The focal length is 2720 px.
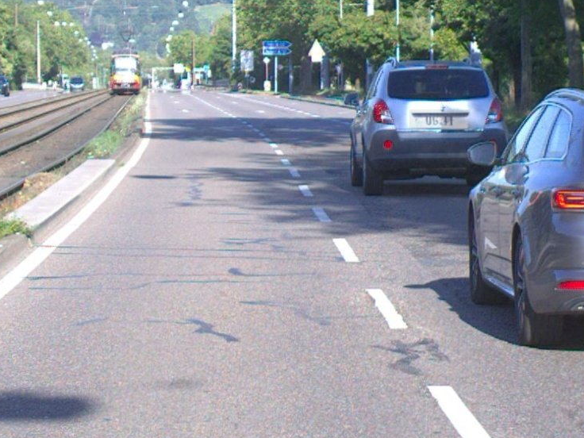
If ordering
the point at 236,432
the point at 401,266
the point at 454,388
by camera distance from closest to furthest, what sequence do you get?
the point at 236,432
the point at 454,388
the point at 401,266

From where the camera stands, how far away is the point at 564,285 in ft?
46.9

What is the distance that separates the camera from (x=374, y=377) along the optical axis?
13811mm

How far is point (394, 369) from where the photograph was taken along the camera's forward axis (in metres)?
14.2

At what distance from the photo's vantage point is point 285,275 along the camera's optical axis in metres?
20.4

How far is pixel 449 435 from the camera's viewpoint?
37.9ft

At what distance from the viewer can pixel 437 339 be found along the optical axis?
15.8 metres

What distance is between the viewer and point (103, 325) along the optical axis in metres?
16.4

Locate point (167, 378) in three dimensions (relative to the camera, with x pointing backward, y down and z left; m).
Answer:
(-13.59, 0.79, 0.62)

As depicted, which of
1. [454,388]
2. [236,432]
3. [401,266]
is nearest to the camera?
[236,432]

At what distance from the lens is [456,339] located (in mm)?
15774

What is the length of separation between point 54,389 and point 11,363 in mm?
1255

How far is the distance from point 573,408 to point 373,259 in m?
9.88

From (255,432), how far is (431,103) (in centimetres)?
2149

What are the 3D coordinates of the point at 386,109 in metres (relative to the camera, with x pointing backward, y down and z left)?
(-35.83, -1.44, -1.24)

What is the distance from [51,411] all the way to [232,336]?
148 inches

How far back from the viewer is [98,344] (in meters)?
15.2

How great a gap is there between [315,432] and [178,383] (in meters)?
1.71

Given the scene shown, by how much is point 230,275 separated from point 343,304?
243 centimetres

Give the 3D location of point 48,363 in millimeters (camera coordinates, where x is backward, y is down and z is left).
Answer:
(-14157, 747, 1262)

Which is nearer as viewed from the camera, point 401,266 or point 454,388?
point 454,388
